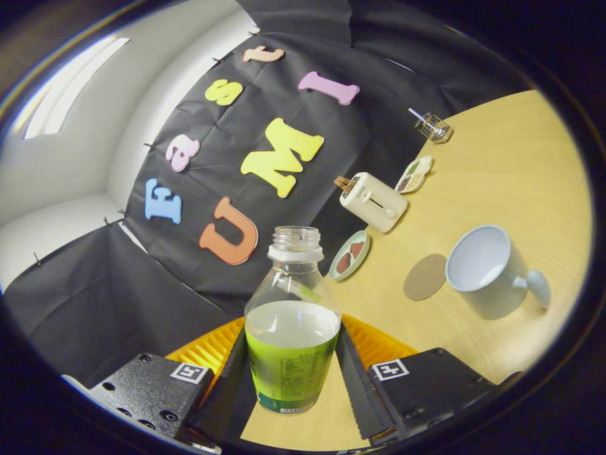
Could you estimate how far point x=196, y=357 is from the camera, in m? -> 0.070 m
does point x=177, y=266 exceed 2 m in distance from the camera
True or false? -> false
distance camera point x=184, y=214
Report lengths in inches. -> 40.7 in
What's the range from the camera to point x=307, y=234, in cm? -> 10.9 cm
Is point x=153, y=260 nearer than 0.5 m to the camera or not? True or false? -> false
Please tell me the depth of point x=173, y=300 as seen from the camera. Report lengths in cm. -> 82.9 cm
